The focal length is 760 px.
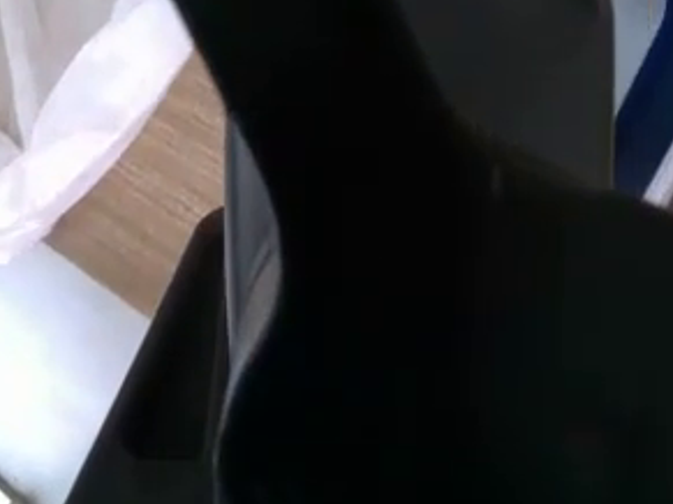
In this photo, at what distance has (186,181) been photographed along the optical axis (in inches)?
10.04

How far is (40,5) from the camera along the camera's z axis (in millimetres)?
268

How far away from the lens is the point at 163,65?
0.729 feet

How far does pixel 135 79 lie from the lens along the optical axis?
0.22 m

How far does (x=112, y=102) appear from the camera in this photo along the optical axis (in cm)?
22.5

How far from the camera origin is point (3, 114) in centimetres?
31.3

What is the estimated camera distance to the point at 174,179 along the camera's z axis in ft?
0.85

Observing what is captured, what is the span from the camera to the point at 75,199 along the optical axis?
0.916ft

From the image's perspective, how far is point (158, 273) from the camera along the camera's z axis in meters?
0.27

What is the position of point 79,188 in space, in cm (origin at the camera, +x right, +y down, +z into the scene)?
(-9.2, -2.3, 26.6)
